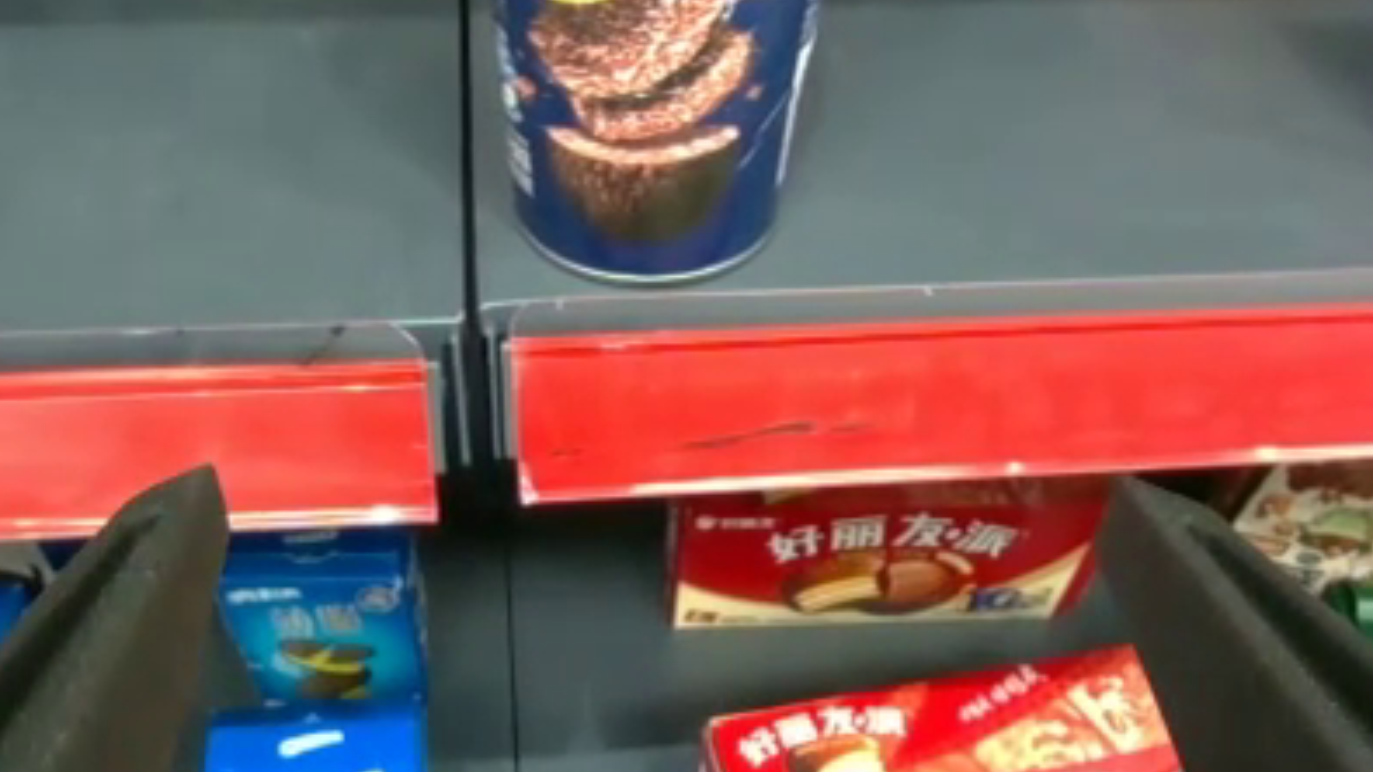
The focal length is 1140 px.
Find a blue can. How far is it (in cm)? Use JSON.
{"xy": [651, 8], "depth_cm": 21.4}
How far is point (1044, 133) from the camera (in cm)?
30.1
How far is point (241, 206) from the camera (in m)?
0.287
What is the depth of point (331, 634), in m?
0.581
